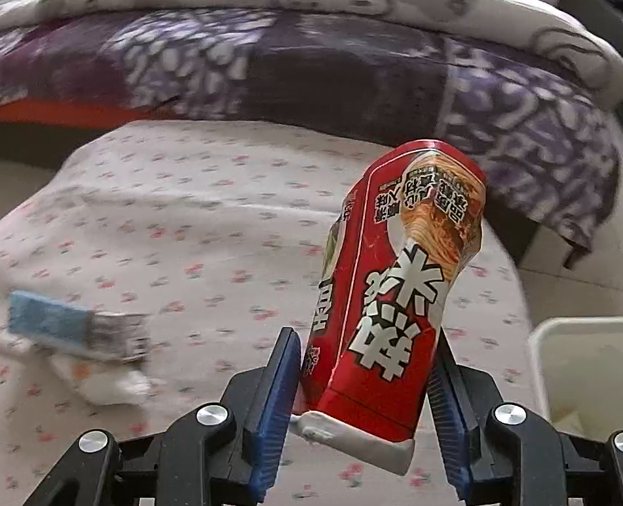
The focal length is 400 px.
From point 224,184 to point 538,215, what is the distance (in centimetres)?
39.1

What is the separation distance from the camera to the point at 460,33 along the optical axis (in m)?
0.513

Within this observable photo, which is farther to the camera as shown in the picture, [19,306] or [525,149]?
[525,149]

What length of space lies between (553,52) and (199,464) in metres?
0.651

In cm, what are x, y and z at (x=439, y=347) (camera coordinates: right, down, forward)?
(3.4, 2.6, 10.3)

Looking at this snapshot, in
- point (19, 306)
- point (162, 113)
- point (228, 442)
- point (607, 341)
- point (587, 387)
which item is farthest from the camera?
point (162, 113)

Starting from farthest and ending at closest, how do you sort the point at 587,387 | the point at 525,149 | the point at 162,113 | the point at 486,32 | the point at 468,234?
1. the point at 162,113
2. the point at 486,32
3. the point at 525,149
4. the point at 587,387
5. the point at 468,234

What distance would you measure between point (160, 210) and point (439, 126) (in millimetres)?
346

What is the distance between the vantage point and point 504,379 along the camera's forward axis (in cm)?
27.5

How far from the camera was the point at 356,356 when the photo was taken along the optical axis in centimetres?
9.2

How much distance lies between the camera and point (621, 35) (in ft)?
3.205

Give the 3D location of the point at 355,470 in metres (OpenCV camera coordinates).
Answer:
(0.025, 0.145, 0.242)

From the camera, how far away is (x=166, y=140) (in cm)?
48.2

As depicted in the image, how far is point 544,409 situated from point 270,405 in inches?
10.42

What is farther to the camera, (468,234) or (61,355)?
(61,355)

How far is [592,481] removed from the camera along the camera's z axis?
56mm

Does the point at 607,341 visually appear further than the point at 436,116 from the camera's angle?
No

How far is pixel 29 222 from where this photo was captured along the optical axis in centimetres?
39.9

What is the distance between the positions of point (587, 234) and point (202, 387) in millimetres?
507

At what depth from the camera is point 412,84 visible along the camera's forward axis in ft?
1.509

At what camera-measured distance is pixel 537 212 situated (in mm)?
466

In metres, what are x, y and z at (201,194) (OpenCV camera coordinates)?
(-0.114, -0.059, 0.405)

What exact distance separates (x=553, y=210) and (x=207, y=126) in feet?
1.550
